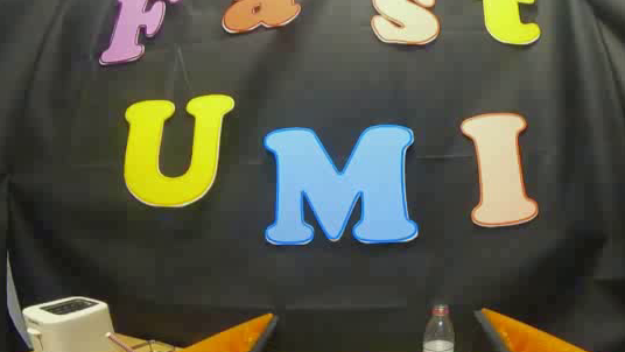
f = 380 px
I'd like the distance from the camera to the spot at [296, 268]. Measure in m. 0.839 m
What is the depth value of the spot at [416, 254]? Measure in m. 0.799 m
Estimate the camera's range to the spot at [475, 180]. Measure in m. 0.803 m
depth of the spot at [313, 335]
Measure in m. 0.806 m
